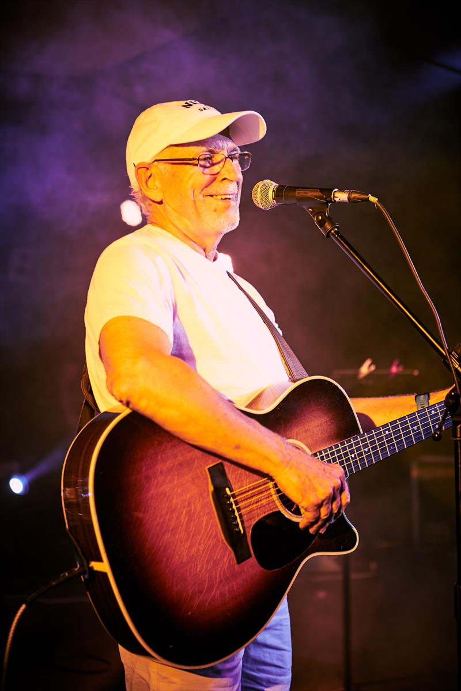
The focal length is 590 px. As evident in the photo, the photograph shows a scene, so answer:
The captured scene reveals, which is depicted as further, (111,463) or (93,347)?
(93,347)

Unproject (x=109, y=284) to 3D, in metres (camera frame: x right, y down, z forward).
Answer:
(-0.36, -0.18, 1.76)

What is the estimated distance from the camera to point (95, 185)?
5.69 metres

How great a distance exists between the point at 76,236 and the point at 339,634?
4170 mm

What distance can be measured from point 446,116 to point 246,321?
5404 mm

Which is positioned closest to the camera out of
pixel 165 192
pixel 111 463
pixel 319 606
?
pixel 111 463

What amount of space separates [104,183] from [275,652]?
472 centimetres

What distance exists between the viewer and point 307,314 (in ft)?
21.0

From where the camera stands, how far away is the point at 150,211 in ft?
7.77

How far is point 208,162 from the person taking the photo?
224 cm

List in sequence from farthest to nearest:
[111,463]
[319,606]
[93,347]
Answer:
[319,606] → [93,347] → [111,463]

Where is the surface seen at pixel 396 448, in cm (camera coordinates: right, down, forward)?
(61, 38, 218)

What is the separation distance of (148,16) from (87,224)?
6.28 feet

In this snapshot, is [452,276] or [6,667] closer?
[6,667]

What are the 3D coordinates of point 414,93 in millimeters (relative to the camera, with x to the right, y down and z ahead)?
(1947, -2674, 6242)

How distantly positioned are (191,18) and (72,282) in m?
2.63

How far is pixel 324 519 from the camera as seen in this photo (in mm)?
1785

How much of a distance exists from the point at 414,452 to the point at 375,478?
1.90ft

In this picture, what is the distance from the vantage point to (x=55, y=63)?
17.6ft

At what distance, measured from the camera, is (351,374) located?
5305 mm

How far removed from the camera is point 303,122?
20.1 feet

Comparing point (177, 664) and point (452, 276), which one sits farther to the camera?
point (452, 276)

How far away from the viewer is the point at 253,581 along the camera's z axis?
5.77 feet
